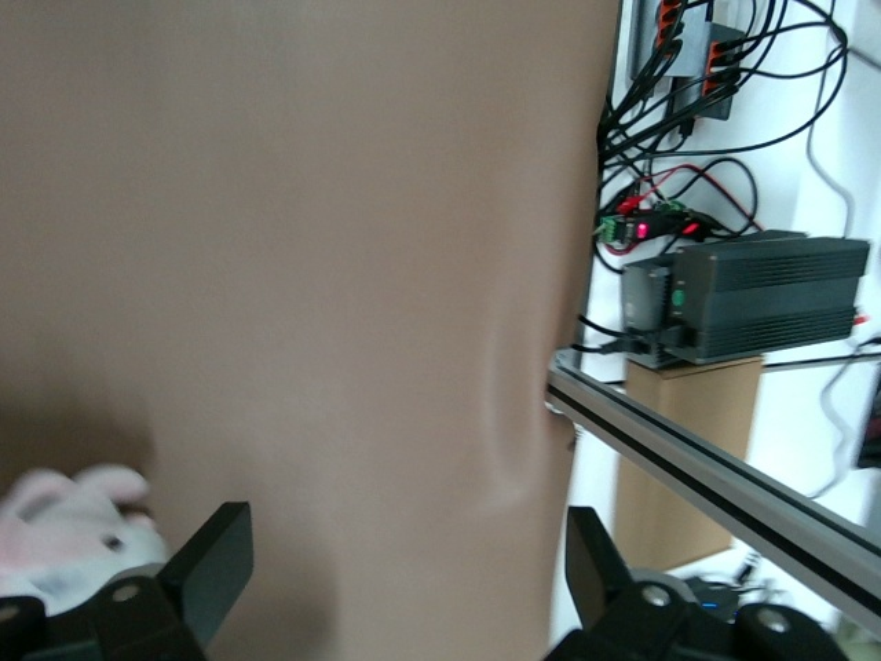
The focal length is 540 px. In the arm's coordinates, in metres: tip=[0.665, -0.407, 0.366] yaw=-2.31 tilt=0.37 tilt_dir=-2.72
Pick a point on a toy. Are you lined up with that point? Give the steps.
Toy: at (69, 540)
Going straight down, the gripper lands at: (303, 319)
Offset right in the picture ≈ -0.181 m
Offset up in the picture ≈ -0.123 m
Picture right, in the arm's axes = (cos(yaw), sin(yaw)) = (cos(-2.31), sin(-2.31)) = (-0.674, -0.739)
Picture up, in the arm's axes = (-sin(yaw), cos(yaw)) = (0.739, -0.674)
Move = offset right · picture right + offset up · picture up = -0.181 · (-0.674, -0.739) + (-0.123) · (0.739, -0.674) = (0.031, 0.217) m
Goal = tip + move = (0.665, -0.407) + (0.031, 0.217) = (0.696, -0.190) m
Length of the move = √(0.031² + 0.217²) = 0.219 m
Lined up (within 0.02 m)? 0.219 ≥ 0.02, so no
